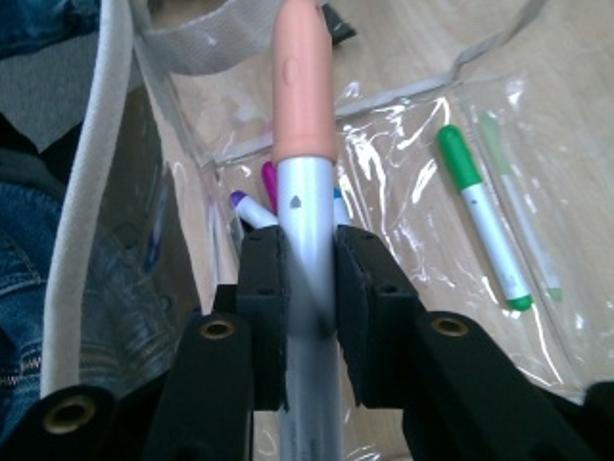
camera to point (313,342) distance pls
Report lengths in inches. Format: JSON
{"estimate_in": 4.1}
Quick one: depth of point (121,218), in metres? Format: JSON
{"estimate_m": 0.340}
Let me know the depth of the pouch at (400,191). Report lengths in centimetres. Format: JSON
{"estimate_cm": 30.7}
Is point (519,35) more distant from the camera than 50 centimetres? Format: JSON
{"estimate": false}
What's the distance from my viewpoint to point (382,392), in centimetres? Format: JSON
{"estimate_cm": 8.1}
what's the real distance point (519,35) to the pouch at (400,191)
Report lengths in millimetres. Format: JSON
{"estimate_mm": 153}
